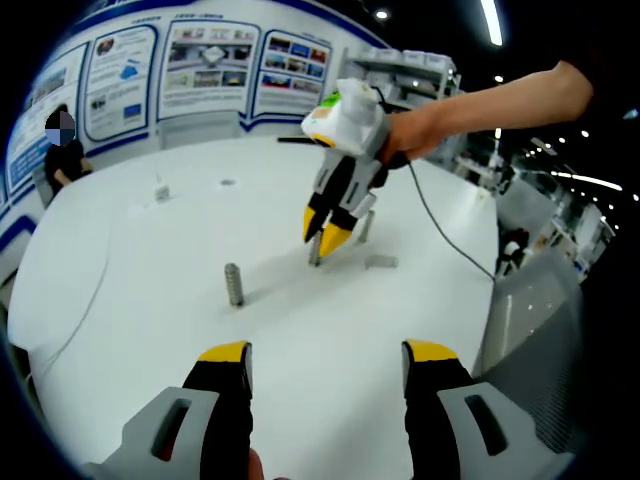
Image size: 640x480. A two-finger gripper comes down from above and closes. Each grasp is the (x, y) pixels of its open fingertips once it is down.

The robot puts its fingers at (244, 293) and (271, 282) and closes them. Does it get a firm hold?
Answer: No

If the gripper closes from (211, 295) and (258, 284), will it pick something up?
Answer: Yes

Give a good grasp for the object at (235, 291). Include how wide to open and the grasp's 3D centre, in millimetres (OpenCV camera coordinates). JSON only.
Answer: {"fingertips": [[219, 291], [248, 282]], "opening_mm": 33, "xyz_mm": [-94, 44, 206]}

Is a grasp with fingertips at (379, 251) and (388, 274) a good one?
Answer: Yes

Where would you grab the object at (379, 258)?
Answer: [[375, 252], [390, 273]]

